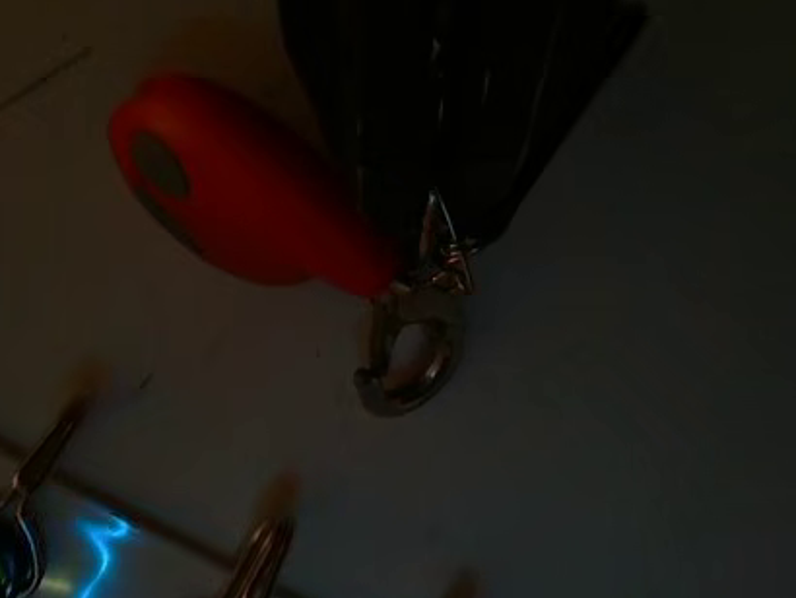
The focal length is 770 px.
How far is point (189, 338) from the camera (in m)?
0.12
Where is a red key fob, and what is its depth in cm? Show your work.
Pixel: (226, 177)
Edges: (126, 104), (377, 292)
Size in pixels = sqrt((377 - 126)^2 + (292 - 104)^2) = 314 px
Actual size ≈ 4.2 cm
Depth = focal length * actual size / size in pixels = 770 * 4.2 / 314 = 10.3 cm
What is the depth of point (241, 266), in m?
0.12
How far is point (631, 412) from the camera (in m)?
0.14
